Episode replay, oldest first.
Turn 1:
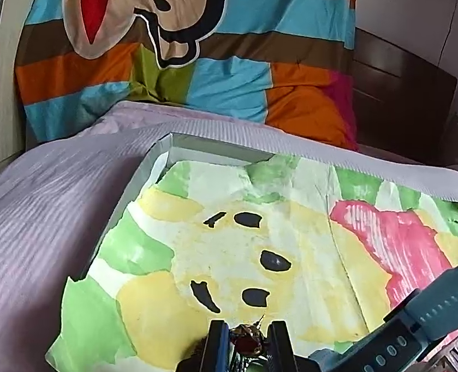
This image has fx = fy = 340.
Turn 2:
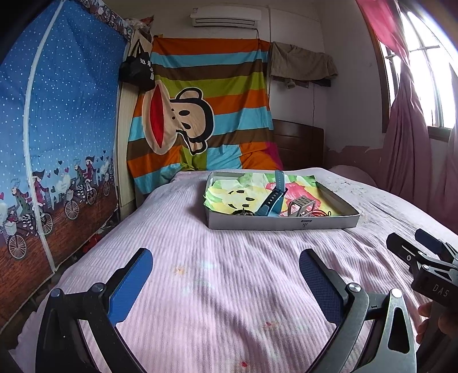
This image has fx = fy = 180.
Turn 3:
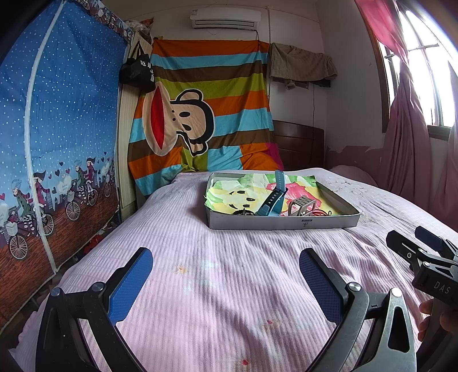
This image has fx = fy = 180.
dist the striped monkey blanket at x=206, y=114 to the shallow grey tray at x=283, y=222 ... 1.486 m.
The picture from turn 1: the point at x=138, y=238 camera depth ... 0.200 m.
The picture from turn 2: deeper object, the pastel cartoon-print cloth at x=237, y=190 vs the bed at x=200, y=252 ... The pastel cartoon-print cloth.
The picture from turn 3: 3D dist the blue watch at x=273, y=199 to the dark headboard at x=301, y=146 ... 1.668 m.
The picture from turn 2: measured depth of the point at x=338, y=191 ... 0.496 m.
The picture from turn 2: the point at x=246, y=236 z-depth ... 0.290 m.
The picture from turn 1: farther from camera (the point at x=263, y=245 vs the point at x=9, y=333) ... The point at x=263, y=245.
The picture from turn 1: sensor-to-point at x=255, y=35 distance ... 1.235 m.
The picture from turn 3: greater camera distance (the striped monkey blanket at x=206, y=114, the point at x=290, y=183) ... The striped monkey blanket at x=206, y=114.
